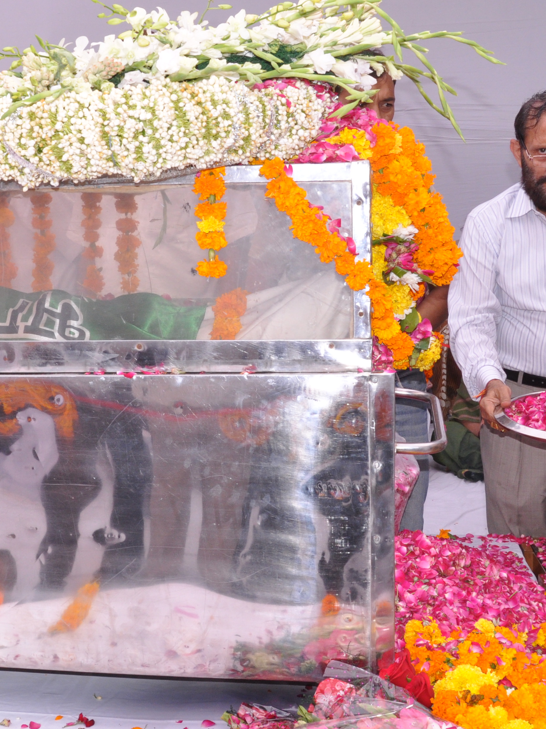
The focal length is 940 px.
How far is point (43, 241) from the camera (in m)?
2.369
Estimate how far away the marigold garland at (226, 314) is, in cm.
231.8
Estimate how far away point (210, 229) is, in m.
2.238
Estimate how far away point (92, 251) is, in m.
2.344
